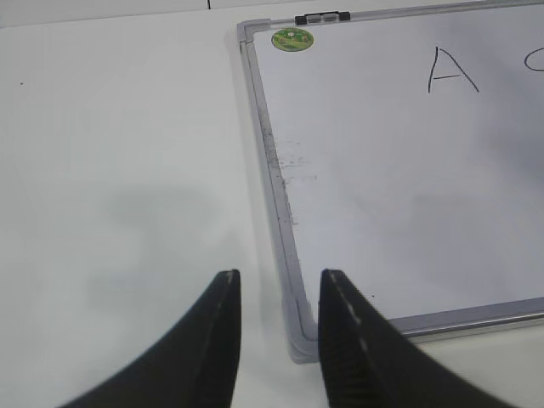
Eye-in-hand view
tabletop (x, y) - (119,170)
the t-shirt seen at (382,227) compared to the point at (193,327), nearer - No t-shirt in view.
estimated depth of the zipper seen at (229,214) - Not found.
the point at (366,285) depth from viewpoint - 32.9 cm.
